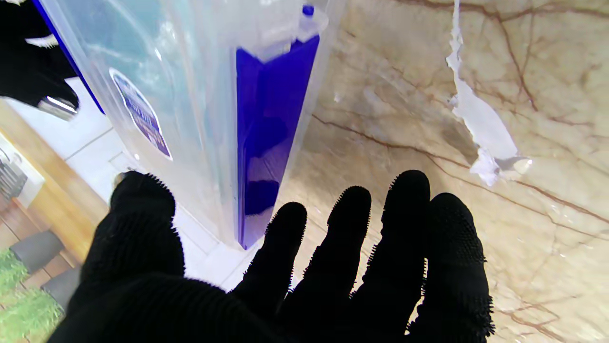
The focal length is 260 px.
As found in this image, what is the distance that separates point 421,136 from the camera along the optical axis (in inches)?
4.90

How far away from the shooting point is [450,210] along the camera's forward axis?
0.088 meters

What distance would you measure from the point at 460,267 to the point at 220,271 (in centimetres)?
40.7

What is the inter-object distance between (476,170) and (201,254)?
416mm

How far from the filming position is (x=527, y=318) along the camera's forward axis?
15.2 centimetres

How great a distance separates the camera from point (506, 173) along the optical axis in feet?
0.359

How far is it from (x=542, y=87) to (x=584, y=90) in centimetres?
1.0

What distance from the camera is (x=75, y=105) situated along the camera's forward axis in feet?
0.506

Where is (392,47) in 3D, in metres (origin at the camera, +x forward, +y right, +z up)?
(0.108, 0.040, 0.055)

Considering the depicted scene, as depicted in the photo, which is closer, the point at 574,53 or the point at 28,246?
the point at 574,53

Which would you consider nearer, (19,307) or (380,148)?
(380,148)

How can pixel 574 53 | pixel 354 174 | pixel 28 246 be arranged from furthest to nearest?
pixel 28 246
pixel 354 174
pixel 574 53

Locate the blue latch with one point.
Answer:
[267,125]

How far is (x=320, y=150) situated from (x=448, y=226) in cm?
10.6

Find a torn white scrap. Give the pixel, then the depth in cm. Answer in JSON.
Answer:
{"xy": [478, 125], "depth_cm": 10.5}

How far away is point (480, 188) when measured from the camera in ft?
0.400

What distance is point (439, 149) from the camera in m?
0.123

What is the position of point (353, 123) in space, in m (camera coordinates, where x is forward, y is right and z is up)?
(0.146, 0.031, 0.032)

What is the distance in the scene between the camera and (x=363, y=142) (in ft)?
0.493
